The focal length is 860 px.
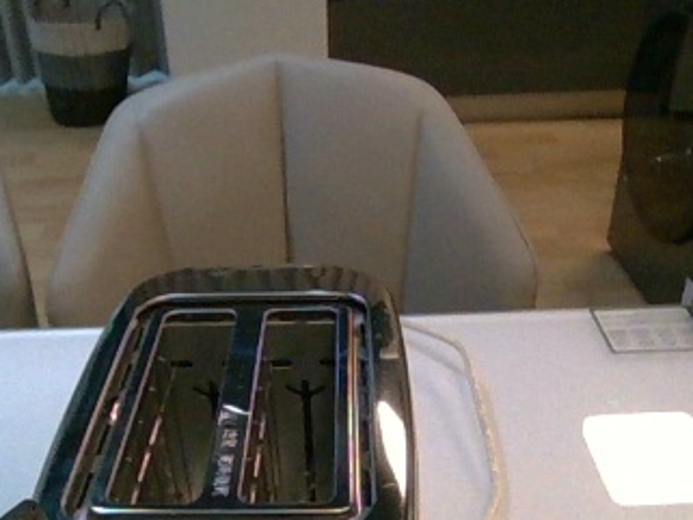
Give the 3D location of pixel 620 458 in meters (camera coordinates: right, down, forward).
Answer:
(0.200, 0.145, 0.620)

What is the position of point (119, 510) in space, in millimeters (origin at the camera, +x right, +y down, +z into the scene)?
(-85, 94, 314)

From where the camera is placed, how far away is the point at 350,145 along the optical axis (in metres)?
0.937

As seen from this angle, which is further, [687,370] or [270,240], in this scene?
[270,240]

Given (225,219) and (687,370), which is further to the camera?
(225,219)

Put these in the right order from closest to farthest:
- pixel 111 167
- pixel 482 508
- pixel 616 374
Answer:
pixel 482 508, pixel 616 374, pixel 111 167

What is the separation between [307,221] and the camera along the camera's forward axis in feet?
3.137

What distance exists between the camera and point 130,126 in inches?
35.56

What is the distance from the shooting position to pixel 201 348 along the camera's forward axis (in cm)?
44.8

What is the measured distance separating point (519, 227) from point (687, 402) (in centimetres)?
26.8

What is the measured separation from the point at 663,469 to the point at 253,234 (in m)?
0.506

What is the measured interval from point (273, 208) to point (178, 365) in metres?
0.517

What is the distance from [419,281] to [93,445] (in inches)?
24.04

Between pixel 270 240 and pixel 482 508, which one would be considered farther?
pixel 270 240

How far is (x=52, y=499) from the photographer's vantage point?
12.61 inches

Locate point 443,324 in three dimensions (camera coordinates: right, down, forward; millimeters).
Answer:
(88, 60, 782)

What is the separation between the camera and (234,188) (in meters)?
0.937

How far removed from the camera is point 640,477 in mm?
601

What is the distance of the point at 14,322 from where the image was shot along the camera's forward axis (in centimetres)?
87.7

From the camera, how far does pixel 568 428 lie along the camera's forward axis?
0.649 m

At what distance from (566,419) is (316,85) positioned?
18.35 inches

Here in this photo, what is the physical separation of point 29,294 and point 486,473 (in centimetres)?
52.9

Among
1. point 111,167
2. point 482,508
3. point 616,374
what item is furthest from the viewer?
point 111,167
